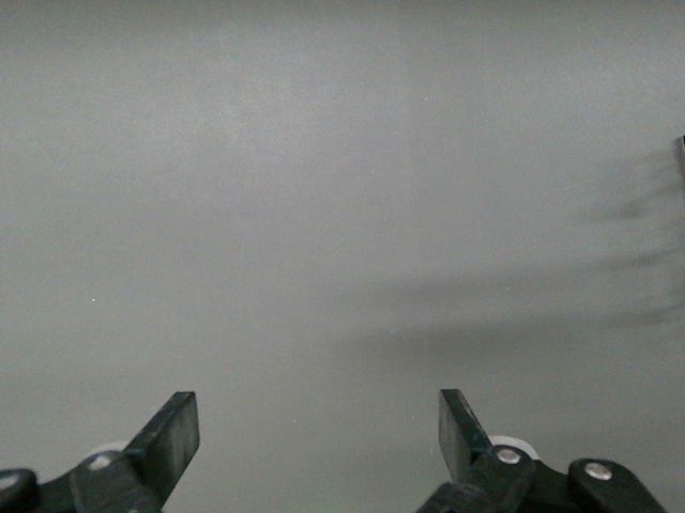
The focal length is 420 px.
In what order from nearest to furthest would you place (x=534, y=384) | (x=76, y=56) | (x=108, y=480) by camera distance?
(x=108, y=480), (x=76, y=56), (x=534, y=384)

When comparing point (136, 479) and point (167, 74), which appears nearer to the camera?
point (136, 479)

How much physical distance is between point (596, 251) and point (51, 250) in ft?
2.28

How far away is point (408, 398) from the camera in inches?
22.05

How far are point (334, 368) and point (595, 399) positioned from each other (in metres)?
0.36

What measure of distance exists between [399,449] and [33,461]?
20.38 inches

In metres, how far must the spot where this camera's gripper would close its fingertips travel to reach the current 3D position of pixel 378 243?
0.37

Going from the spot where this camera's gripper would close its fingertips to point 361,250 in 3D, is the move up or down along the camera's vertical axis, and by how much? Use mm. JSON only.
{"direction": "up", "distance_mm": 76}

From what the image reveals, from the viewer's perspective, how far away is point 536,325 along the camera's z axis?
1.771 feet

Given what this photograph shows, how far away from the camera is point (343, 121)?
19.52 inches

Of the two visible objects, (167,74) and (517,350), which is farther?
(517,350)

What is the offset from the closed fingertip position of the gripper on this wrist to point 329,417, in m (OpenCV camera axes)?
(-0.013, 0.152, 0.403)

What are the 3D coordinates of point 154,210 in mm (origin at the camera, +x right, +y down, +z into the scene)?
(-240, -64, 518)

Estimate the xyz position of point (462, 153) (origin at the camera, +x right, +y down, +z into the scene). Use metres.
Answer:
(0.142, -0.131, 0.501)

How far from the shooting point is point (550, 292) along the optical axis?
531mm

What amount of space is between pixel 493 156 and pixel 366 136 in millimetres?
156

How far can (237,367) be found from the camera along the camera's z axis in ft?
1.82

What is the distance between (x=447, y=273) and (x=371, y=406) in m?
0.21

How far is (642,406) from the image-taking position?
1.832 ft

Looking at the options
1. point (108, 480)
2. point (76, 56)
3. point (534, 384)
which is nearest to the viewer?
point (108, 480)

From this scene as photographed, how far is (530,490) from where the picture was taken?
0.10 m

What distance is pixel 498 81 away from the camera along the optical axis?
1.592ft

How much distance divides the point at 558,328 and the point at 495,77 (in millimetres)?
326

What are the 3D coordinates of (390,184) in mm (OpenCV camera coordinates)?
(54, -94, 509)

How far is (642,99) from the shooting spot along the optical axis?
19.19 inches

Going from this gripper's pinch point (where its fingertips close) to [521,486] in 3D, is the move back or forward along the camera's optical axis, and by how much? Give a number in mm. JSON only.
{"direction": "back", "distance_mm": 71}

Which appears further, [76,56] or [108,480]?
[76,56]
